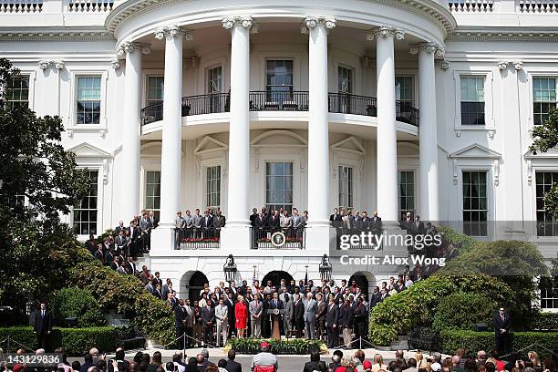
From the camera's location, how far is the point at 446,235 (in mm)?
33562

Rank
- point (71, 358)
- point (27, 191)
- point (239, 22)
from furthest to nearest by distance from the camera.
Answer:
1. point (239, 22)
2. point (27, 191)
3. point (71, 358)

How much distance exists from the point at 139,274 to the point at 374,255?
9.01 m

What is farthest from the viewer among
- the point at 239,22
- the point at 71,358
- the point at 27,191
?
the point at 239,22

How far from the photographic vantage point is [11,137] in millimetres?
25688

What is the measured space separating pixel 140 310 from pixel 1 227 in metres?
5.08

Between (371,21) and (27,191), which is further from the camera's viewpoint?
(371,21)

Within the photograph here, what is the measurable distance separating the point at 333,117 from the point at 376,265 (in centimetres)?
638

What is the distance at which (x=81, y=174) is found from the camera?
27547 mm

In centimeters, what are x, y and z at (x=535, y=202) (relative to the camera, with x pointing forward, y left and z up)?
(3944, -1194, -78)

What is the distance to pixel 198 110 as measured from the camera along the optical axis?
124ft

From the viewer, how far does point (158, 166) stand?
3931 cm

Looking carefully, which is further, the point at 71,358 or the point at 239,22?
the point at 239,22

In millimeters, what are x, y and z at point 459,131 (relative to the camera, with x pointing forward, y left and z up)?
(39719, -8439, 2542)

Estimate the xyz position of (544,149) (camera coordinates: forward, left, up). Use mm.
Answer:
(25547, -8011, 1113)

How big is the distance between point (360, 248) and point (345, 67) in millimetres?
9361

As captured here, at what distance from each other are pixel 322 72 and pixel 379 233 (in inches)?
263

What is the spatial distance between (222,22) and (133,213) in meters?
8.92

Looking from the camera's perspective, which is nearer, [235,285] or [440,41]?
[235,285]

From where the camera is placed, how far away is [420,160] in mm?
36656

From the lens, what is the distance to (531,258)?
27.3 meters

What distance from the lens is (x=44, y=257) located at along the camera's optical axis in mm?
26516

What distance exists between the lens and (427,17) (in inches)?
1433
